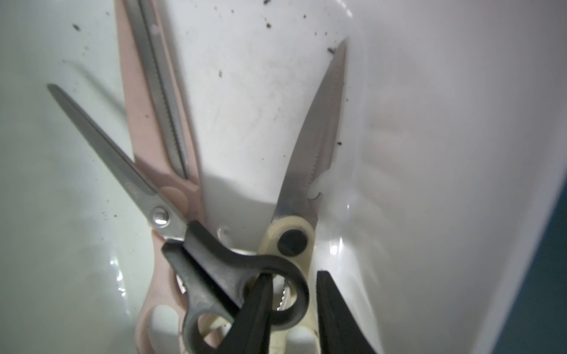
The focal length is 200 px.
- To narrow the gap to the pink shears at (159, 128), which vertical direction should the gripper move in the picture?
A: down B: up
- B
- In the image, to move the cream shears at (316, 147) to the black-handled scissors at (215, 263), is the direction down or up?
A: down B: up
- A
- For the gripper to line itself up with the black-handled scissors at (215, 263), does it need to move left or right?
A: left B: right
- A
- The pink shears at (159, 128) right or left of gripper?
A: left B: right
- A
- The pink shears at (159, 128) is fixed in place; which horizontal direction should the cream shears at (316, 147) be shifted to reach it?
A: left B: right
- A
